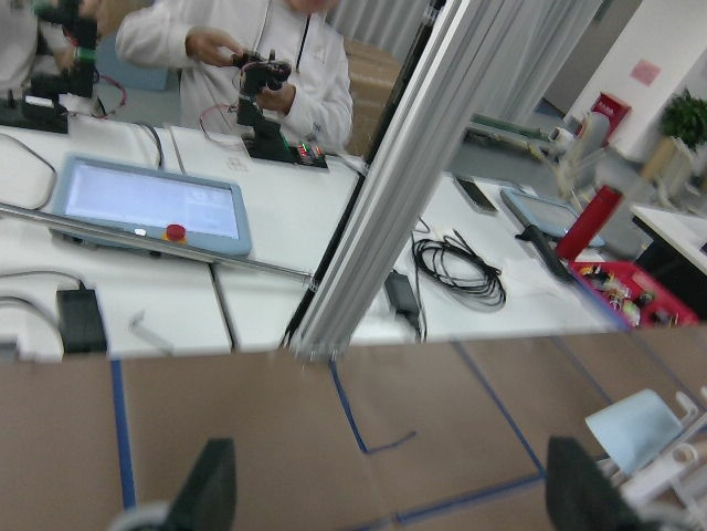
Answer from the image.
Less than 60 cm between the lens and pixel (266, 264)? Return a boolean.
False
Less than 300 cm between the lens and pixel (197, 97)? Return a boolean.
True
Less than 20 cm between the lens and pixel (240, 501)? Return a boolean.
False
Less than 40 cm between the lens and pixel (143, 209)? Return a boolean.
False
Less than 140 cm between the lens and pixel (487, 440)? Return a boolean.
True
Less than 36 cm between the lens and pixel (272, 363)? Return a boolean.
False
